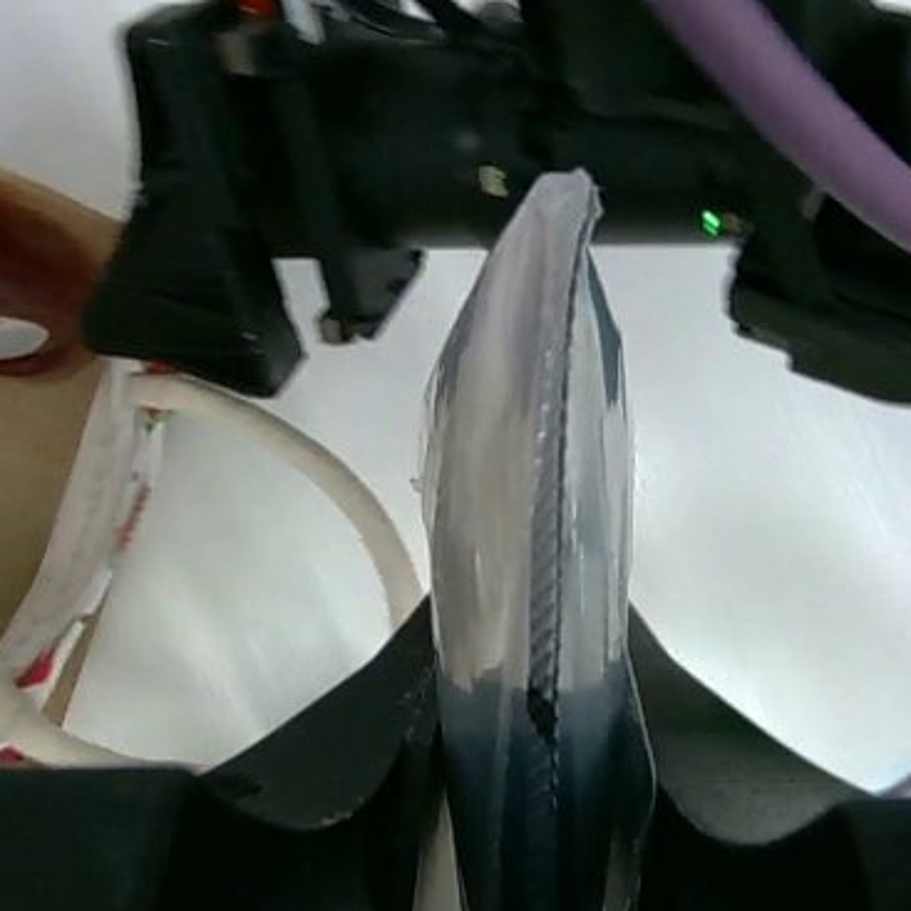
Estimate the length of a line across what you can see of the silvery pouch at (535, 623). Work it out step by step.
Real size ≈ 1.8 cm
Endpoints: (436, 630), (627, 618)
Apparent size = √((627 - 436)² + (630 - 618)²) = 191 px
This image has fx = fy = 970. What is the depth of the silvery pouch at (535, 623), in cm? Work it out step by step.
Distance = focal length × real size / apparent size = 970 × 1.8 / 191 = 9.1 cm
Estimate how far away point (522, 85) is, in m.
0.23
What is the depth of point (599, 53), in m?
0.20
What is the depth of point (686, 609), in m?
0.49
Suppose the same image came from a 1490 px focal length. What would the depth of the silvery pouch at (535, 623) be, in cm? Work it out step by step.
Distance = focal length × real size / apparent size = 1490 × 1.8 / 191 = 14.0 cm
